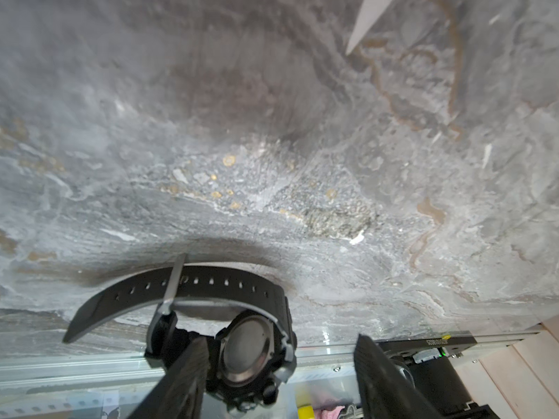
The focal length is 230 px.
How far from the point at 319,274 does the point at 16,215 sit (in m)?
0.14

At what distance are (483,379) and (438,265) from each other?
561 millimetres

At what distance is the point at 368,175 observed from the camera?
9.7cm

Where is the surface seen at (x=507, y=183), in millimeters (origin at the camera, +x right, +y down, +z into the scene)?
(115, -12, 117)

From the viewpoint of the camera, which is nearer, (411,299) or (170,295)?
(170,295)

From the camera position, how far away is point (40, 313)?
118mm

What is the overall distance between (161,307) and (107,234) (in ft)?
0.11

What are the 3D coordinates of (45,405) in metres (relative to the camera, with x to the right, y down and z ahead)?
(-0.206, 0.162, 0.205)

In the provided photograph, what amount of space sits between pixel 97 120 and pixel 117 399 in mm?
279

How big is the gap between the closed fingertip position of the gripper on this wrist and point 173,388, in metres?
0.04

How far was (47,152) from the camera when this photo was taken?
0.07 m

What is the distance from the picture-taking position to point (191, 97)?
66 millimetres

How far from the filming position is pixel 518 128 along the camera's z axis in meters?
0.10

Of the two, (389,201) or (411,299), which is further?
(411,299)

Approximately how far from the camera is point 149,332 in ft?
0.35

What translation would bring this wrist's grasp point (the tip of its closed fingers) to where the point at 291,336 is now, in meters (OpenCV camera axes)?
(0.005, 0.006, 0.019)

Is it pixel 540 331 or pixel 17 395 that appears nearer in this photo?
pixel 17 395

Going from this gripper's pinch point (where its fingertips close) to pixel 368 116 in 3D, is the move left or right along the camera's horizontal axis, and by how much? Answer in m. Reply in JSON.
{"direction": "right", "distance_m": 0.029}

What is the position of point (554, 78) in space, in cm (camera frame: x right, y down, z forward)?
(9.6, -4.3, 8.2)

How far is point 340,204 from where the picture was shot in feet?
0.34

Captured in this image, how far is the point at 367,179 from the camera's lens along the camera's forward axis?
98 millimetres

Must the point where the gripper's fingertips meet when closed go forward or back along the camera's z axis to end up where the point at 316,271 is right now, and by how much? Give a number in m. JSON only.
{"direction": "forward", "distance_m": 0.046}

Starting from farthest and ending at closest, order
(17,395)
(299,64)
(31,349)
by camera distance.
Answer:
(17,395)
(31,349)
(299,64)

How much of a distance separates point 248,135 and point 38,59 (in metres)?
0.05

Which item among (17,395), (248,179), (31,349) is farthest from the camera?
(17,395)

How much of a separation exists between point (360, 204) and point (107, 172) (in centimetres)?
9.8

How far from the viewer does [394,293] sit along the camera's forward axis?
0.606 feet
